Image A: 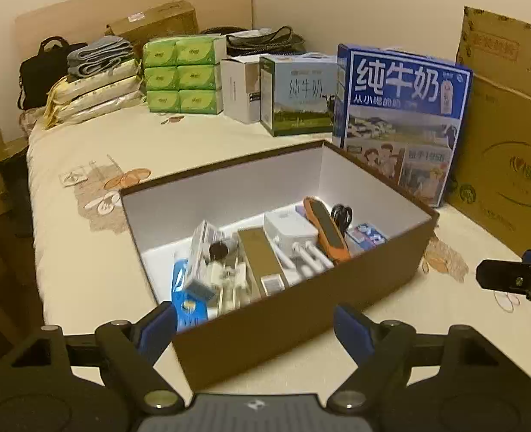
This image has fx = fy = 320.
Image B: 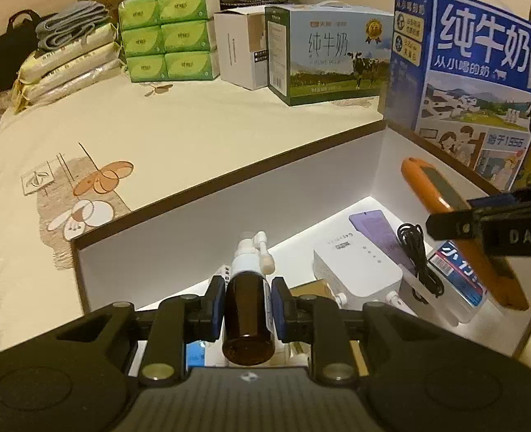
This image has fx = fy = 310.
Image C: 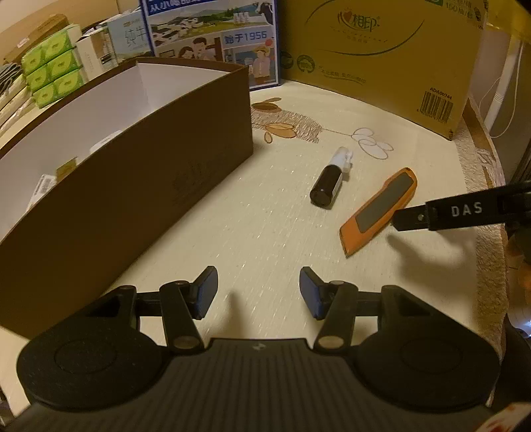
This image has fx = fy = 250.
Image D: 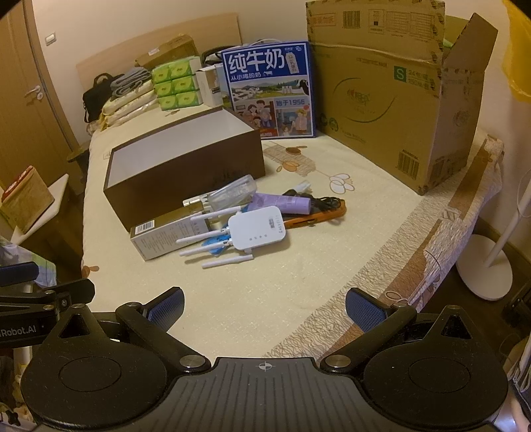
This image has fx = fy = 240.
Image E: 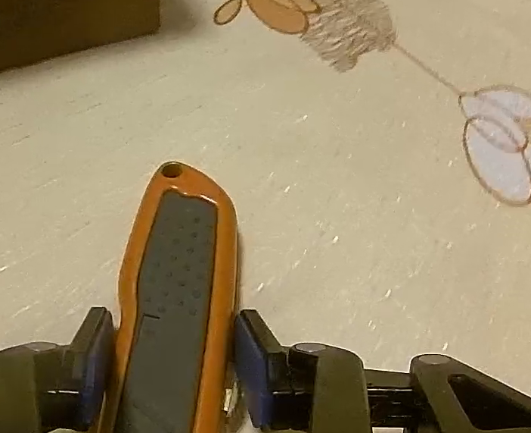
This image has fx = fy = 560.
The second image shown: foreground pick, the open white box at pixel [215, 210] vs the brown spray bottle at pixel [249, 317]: the brown spray bottle
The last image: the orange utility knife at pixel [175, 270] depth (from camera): 0.141 m
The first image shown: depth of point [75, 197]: 0.598 m
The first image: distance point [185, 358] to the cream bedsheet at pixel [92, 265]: 0.285 m
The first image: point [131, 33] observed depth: 1.181 m
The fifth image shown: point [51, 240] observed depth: 0.184 m
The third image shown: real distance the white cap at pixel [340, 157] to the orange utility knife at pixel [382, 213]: 0.084 m
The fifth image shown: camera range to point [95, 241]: 0.186 m
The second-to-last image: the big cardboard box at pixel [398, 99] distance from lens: 0.385 m
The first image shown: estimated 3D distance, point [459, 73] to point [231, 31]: 1.449 m
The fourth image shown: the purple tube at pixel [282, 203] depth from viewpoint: 0.431 m
